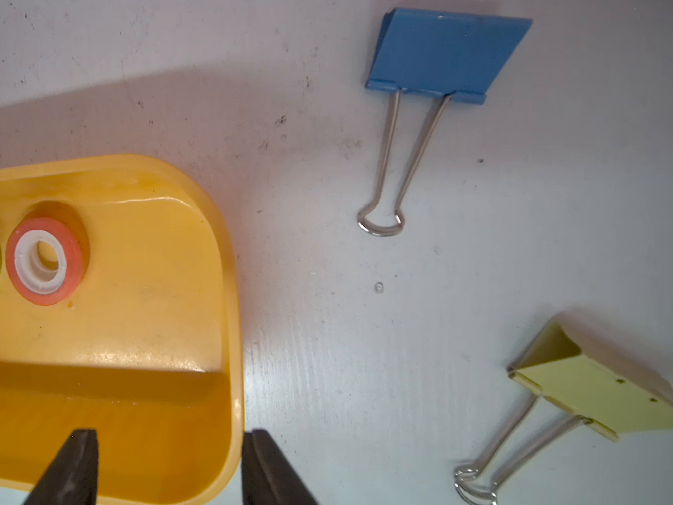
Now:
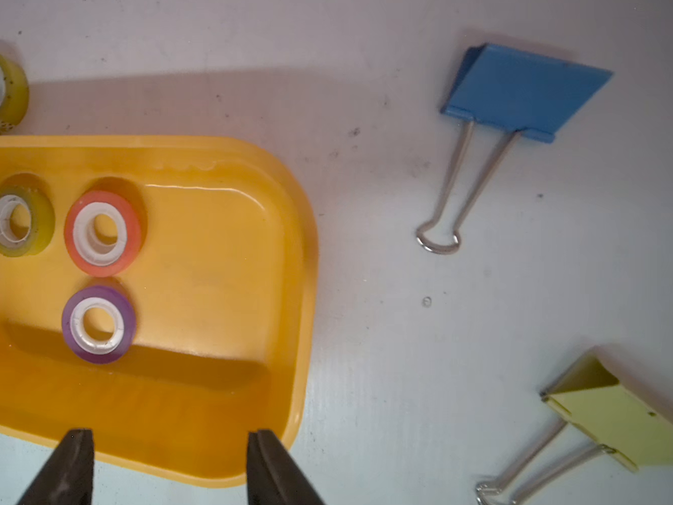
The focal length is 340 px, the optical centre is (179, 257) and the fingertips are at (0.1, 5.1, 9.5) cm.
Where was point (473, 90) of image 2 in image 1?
[392, 59]
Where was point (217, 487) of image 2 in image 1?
out of view
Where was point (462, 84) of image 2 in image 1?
[380, 54]
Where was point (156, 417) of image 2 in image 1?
[122, 441]
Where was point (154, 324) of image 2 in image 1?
[110, 344]
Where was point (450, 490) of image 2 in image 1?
[428, 478]
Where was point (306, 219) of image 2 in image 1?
[219, 227]
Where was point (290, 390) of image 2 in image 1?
[230, 397]
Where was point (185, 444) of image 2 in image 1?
[151, 467]
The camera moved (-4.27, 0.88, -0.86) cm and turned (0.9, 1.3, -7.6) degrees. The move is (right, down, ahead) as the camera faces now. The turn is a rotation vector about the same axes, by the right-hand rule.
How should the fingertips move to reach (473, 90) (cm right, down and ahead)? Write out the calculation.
In image 1: (392, 59)
Lens distortion: small
Corrected for the turn = (392, 59) rotated by (-0.9, -1.3, 7.6) degrees = (403, 97)
Disparity in x = 403 - 473 = -70 px
Pixels from centre = 403 - 179 = 224 px
Depth = (focal length · move right - pixels from centre · move ahead) / disparity = (340 · (-4.27) - 224 · (-0.86)) / (-70) = (-1451.8 - (-192.64)) / (-70) = -1259.16 / (-70) = 18.0 cm
Right of the camera ≈ 15.6 cm
Down from the camera ≈ -8.2 cm
From the fingertips = (right, down, depth) - fingertips = (15.6, -8.2, 18.0) - (0.1, 5.1, 9.5) = (15.5, -13.3, 8.5) cm
If I closed now, would that point be between the fingertips? no
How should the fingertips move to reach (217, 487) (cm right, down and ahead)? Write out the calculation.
In image 1: out of view, so can't triangulate
Depth ≈ 17.8 cm
Right of the camera ≈ 2.0 cm
Down from the camera ≈ 11.3 cm
From the fingertips = (right, down, depth) - fingertips = (2.0, 11.3, 17.8) - (0.1, 5.1, 9.5) = (1.9, 6.2, 8.3) cm
If I closed now, would that point be between the fingertips? no
